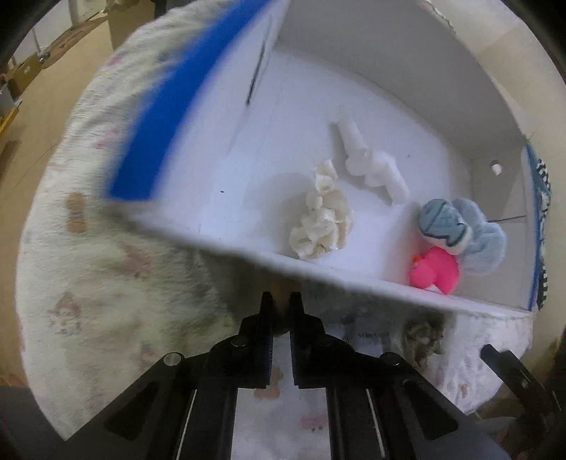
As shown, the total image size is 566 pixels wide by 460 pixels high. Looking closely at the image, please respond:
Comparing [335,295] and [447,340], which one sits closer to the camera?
[335,295]

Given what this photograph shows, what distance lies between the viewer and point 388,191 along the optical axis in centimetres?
16.6

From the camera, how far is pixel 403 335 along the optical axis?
0.563 ft

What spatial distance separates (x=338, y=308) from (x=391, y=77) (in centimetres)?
24.5

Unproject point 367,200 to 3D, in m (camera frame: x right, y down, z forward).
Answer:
(0.073, -0.034, 0.171)

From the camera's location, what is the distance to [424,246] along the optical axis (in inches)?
7.33

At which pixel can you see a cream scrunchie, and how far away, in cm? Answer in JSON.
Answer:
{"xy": [322, 215], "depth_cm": 12.1}

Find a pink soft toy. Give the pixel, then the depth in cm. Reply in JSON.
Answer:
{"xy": [435, 271], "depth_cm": 16.1}

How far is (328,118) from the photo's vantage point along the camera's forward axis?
0.549ft

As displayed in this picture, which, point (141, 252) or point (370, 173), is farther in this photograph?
point (370, 173)

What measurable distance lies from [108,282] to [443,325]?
11.28 inches

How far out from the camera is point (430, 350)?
0.17 meters

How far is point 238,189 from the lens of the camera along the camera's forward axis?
0.478ft

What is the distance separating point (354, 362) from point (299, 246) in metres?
0.08

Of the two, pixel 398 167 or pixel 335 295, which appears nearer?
pixel 335 295

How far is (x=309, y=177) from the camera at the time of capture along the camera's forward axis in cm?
15.9

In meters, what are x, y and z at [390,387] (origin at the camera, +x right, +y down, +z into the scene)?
(0.037, 0.050, 0.055)

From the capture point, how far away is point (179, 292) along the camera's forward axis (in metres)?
0.12

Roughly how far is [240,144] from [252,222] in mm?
59
